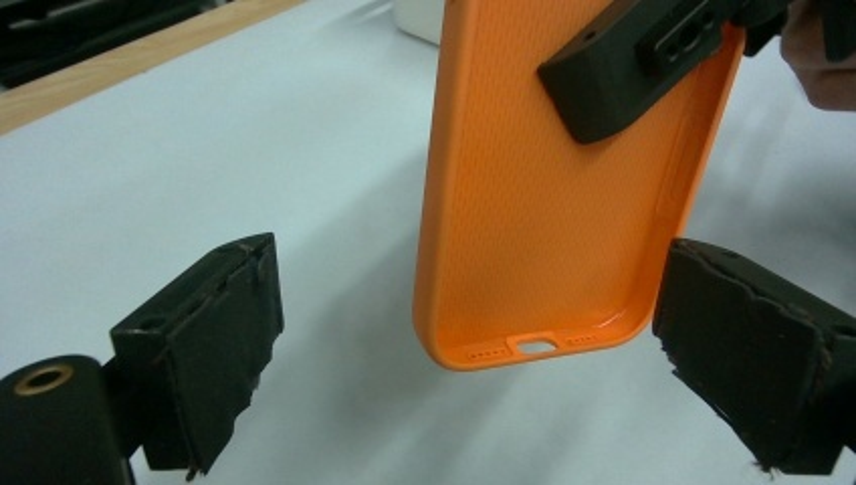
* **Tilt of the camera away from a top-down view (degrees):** 38 deg
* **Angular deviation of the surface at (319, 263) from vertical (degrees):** 90 deg
